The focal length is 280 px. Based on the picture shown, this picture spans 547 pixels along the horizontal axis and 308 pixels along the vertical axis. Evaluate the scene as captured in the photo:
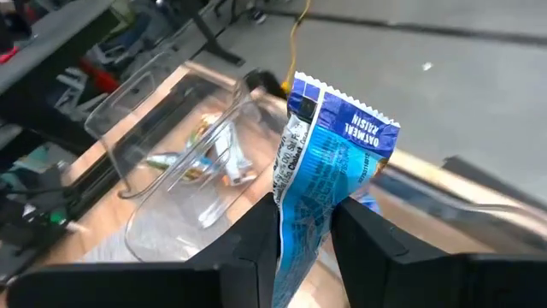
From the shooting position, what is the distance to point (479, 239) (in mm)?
209

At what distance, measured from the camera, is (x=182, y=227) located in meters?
0.349

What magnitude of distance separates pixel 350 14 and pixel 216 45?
45.04 inches

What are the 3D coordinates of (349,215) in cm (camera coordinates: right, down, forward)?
(2.1, 1.8, 8.2)

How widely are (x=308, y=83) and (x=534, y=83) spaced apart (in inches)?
60.71

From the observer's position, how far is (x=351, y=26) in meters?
1.939

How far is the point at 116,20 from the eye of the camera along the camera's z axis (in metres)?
0.752

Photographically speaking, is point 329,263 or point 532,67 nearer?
point 329,263

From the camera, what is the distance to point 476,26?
147.0 centimetres

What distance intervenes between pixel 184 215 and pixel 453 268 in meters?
0.356

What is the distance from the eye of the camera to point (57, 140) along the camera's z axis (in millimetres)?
749

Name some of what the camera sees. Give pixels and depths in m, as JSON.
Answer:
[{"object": "blue granola bar", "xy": [321, 167], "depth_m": 0.085}]

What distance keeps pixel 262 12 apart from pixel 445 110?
6.695ft

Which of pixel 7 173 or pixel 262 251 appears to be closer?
pixel 262 251

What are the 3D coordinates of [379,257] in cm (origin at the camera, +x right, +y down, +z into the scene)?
(2.3, 2.3, 6.3)

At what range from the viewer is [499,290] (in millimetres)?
36

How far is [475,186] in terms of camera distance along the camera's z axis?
0.233 m

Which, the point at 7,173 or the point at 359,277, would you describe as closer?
the point at 359,277
